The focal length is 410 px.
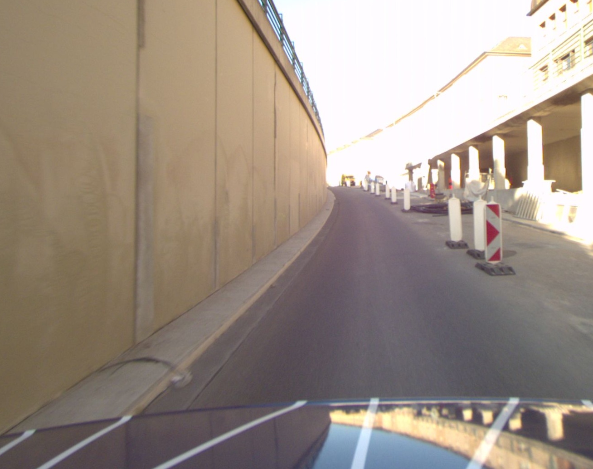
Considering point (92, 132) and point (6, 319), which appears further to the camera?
point (92, 132)

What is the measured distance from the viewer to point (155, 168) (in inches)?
181

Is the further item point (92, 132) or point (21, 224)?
point (92, 132)

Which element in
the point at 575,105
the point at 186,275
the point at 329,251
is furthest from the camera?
the point at 575,105

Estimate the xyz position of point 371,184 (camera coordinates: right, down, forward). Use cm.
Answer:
(938, -610, 4892)

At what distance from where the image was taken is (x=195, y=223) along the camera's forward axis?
18.4 ft

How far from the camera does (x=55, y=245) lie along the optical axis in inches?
131

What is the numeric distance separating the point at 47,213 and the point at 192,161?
2374mm

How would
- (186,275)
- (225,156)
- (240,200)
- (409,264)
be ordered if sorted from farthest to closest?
1. (409,264)
2. (240,200)
3. (225,156)
4. (186,275)

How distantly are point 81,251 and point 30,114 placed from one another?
1084 millimetres

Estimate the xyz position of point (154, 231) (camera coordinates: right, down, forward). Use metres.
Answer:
(-1.40, -0.05, 4.66)

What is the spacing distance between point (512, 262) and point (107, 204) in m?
7.27

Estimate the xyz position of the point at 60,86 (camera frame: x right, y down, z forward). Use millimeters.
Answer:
(-1662, -1091, 3300)

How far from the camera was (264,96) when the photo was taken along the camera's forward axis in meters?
8.88

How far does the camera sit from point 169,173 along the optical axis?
194 inches

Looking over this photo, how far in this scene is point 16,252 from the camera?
3047 mm

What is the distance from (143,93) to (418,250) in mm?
7693

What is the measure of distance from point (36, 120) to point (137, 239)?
1.50 meters

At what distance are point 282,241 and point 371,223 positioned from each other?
6741 mm

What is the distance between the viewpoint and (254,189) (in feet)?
27.1

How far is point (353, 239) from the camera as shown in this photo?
12.8 m

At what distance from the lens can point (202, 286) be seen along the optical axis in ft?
19.4

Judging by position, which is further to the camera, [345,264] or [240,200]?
[345,264]
